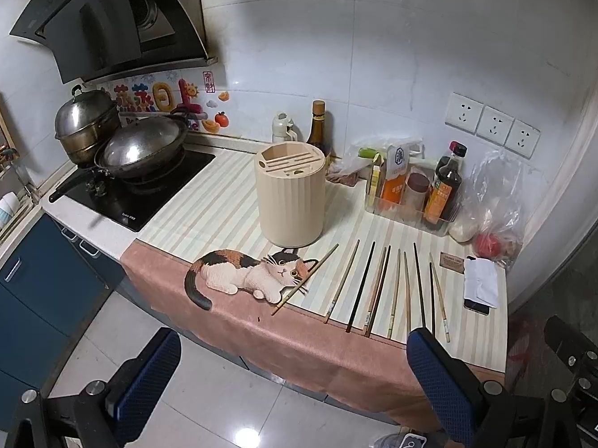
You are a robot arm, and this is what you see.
Query: What would you say the width of the cream cylindrical holder at (288, 170) is?
Result: Edge to edge, the cream cylindrical holder at (288, 170) spans 13.7 centimetres.
Query: Using depth, how far is the light wooden chopstick at (333, 249) from the wok at (144, 146)?
Result: The Euclidean distance from the light wooden chopstick at (333, 249) to the wok at (144, 146) measures 62.9 centimetres.
Query: What's the overall length of the cream cylindrical holder at (288, 170)?
Result: The estimated length of the cream cylindrical holder at (288, 170) is 23.5 centimetres.
Query: How far do you reckon the cream cylindrical holder at (288, 170) is from the black cooktop at (129, 204)?
Result: The straight-line distance between the cream cylindrical holder at (288, 170) and the black cooktop at (129, 204) is 56.7 centimetres.
Query: closer to camera: the light wooden chopstick at (333, 249) or the black cooktop at (129, 204)?
Result: Weighing the light wooden chopstick at (333, 249) against the black cooktop at (129, 204) for camera distance, the nearer is the light wooden chopstick.
